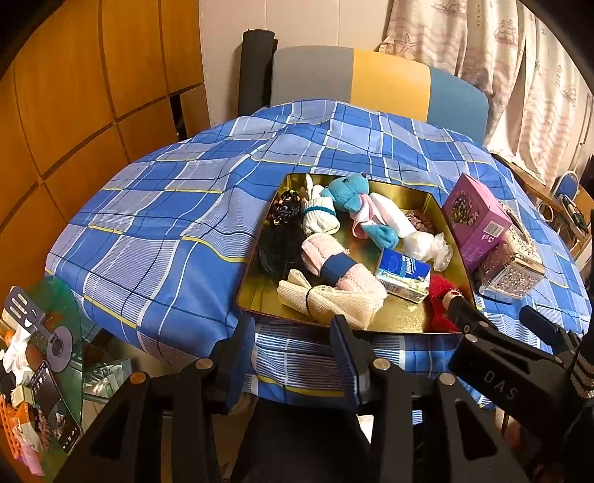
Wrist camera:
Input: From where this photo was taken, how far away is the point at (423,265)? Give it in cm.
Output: 26.8 cm
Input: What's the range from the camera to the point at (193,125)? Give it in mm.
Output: 1063 mm
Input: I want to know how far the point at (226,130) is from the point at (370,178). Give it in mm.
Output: 537 mm
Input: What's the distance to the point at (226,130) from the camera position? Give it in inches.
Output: 27.1 in
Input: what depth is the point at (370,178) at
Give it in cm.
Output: 46.3 cm
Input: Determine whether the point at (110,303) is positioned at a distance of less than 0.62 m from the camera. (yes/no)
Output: yes
